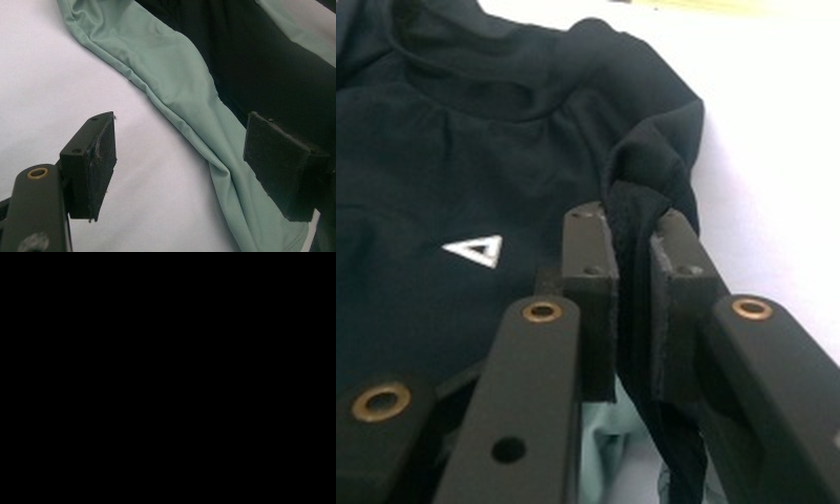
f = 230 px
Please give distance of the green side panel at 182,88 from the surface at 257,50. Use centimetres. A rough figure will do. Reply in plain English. They're about 15 cm apart.
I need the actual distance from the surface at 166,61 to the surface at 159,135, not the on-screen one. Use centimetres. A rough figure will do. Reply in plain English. My estimate is 7 cm.
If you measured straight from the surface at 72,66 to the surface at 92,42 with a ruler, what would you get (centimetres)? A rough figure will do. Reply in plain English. Best guess: 3 cm.
